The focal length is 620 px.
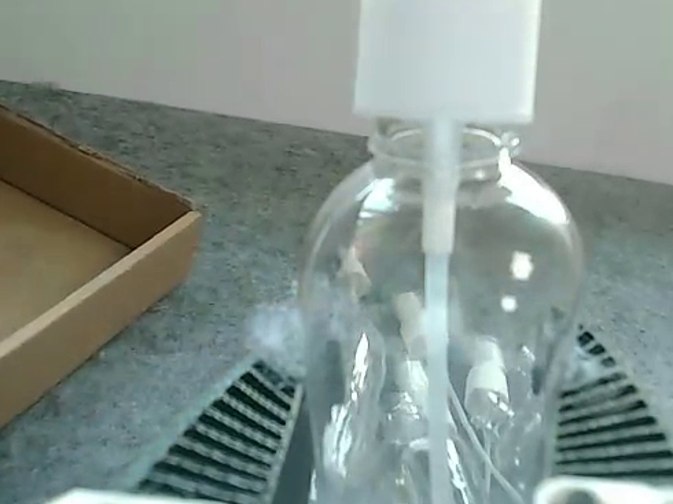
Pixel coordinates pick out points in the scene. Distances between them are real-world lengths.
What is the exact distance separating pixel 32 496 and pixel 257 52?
0.32m

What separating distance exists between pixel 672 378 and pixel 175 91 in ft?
1.24

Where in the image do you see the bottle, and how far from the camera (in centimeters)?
(436, 317), 8.1 centimeters

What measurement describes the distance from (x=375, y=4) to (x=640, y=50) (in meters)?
0.52

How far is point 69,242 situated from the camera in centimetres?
30.9

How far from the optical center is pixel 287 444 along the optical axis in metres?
0.09

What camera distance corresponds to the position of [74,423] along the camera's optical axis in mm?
239

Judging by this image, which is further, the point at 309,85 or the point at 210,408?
the point at 309,85

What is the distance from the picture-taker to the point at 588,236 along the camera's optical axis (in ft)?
1.54

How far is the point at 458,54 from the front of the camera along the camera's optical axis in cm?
7.4

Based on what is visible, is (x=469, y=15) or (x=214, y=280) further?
(x=214, y=280)

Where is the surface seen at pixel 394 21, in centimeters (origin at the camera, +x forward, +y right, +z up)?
(7.4, 0.7, 2.8)

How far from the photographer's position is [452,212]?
8.2 cm

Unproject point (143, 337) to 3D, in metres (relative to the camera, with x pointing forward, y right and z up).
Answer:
(0.279, -0.084, -0.037)

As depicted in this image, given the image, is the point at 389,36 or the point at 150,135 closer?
the point at 389,36

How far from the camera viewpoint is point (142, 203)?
30.2 cm

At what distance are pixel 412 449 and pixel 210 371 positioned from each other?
20.1cm

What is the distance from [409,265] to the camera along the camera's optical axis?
8.2 centimetres
